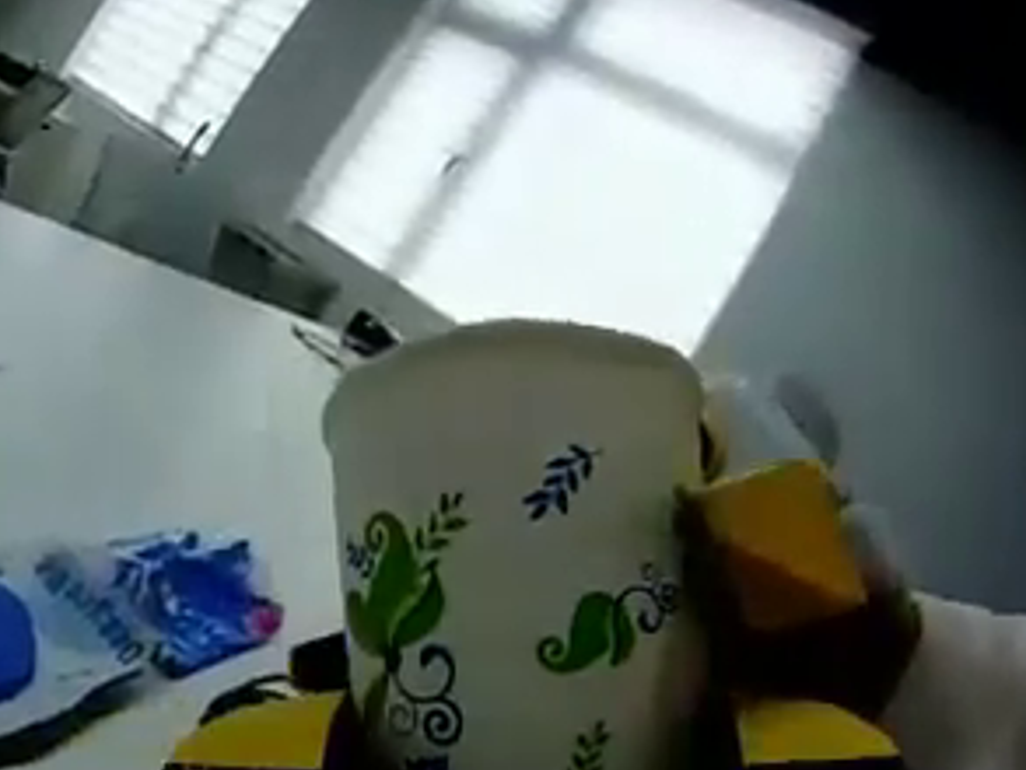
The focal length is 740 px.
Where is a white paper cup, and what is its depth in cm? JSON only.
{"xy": [516, 460], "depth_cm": 9.9}
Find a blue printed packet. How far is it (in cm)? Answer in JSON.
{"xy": [155, 607], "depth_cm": 36.4}
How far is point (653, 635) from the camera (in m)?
0.10
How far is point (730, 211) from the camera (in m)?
2.54
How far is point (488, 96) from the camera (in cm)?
287.8
